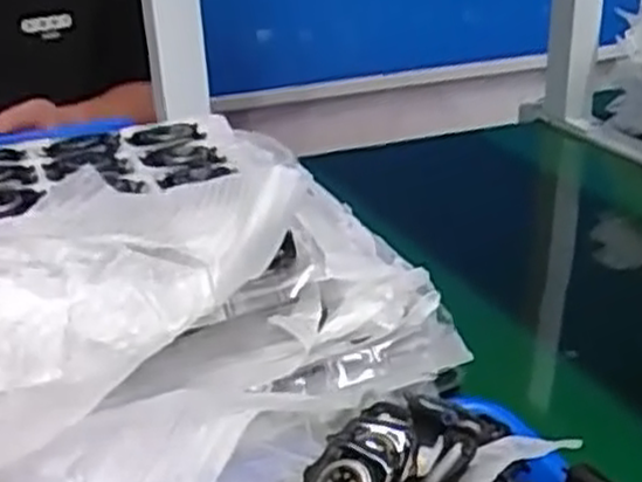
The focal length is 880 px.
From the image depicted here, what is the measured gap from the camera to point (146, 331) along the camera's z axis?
1.167 ft

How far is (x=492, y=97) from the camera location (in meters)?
1.543

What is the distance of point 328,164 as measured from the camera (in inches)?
37.88

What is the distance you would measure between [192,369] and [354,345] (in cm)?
8.0

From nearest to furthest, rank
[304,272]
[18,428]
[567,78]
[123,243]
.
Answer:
[18,428] → [123,243] → [304,272] → [567,78]

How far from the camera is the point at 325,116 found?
4.995ft

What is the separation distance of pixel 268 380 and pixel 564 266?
66.5 centimetres

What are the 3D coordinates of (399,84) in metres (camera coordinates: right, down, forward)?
(0.135, -0.263, 1.509)

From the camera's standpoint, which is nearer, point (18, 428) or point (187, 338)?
point (18, 428)

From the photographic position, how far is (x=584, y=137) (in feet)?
3.058

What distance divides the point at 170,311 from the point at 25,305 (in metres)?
0.054

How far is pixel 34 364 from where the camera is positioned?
35.2cm

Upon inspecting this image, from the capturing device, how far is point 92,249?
0.385 meters

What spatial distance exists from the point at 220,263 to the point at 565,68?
0.652 m

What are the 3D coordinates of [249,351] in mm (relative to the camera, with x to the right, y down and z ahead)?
(-33, 53, 426)

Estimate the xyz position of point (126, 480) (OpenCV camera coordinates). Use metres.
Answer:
(-0.078, 0.098, 0.370)

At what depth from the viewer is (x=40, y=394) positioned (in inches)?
13.69

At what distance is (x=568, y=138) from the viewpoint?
93.2 cm

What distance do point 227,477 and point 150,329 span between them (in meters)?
0.090

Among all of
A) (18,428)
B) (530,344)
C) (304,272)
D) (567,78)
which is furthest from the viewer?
(567,78)

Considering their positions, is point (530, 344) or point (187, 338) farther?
point (530, 344)

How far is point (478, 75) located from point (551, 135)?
0.580m

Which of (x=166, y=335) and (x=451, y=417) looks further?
(x=451, y=417)
